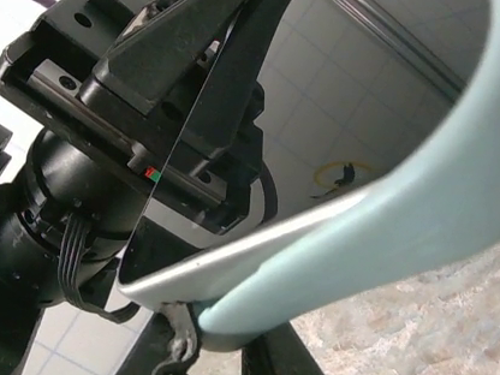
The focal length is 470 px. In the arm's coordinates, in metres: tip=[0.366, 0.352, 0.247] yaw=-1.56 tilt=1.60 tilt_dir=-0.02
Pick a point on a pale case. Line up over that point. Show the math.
Pale case: pixel (475, 155)
Where the gripper would land: below the image
Gap right in the image ~ 0.055 m
Gap up in the image ~ -0.031 m (measured in the arm's xy plane; from this camera angle, the point appears above the landing spot)
Image right, in the arm's axes = (cos(yaw), sin(yaw)) = (cos(-1.56), sin(-1.56)) = (0.011, -1.000)
Image up, in the arm's axes = (-sin(yaw), cos(yaw)) = (1.000, 0.011)
Move = gap right * image right + gap up * image up = 0.055 * (0.011, -1.000) + (-0.031) * (1.000, 0.011) = (-0.030, -0.055) m
Target = tip + move = (0.366, 0.352) + (-0.030, -0.055) = (0.336, 0.297) m
Distance to move = sqrt((-0.030)**2 + (-0.055)**2) = 0.063 m
Lined up already (within 0.02 m)? 0.063 >= 0.02, so no
